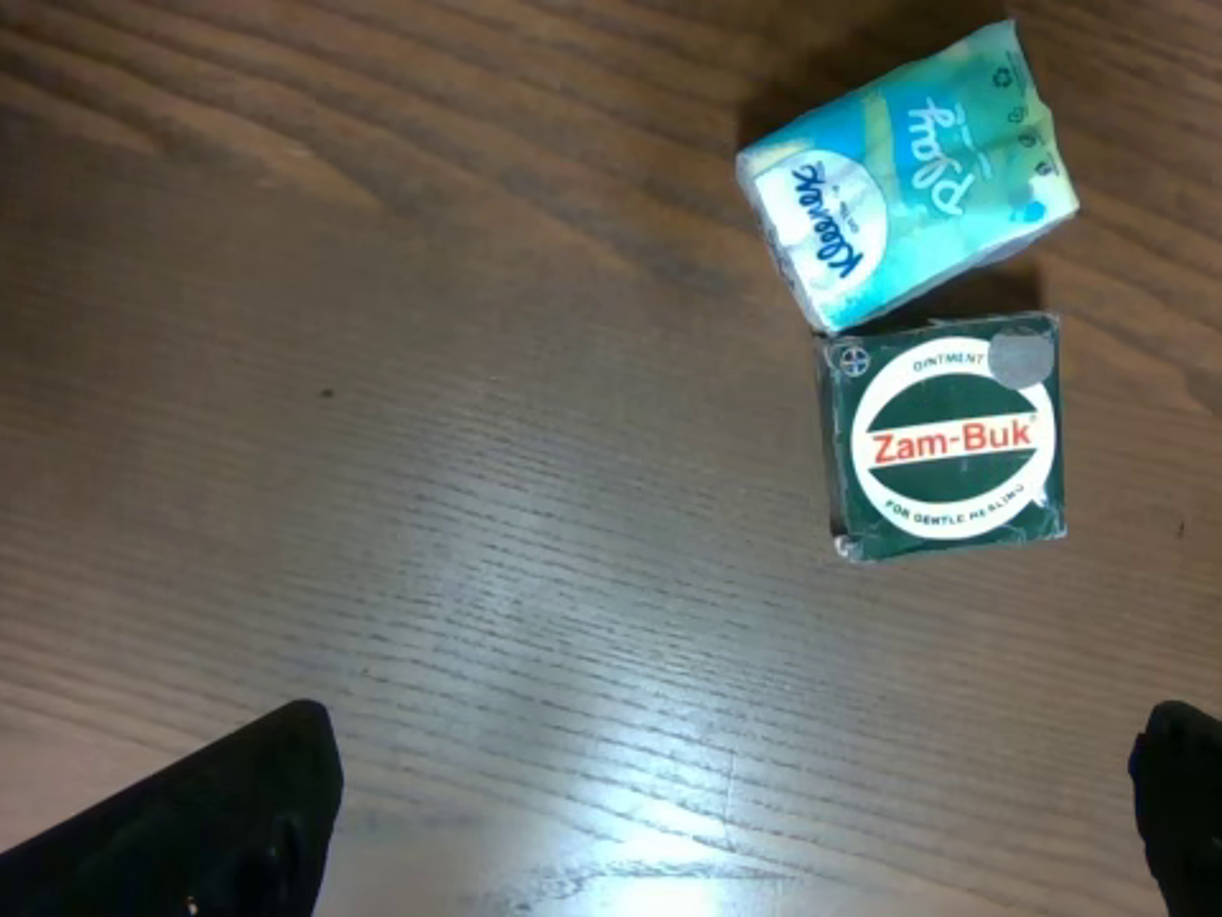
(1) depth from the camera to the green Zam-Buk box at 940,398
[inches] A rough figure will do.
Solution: 9in
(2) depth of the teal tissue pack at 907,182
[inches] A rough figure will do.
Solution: 8in
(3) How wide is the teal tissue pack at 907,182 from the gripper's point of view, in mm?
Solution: 50mm
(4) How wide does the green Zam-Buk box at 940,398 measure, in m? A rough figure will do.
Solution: 0.06m
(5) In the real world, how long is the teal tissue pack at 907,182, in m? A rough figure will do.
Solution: 0.08m
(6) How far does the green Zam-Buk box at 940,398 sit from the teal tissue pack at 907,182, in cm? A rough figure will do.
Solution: 6cm
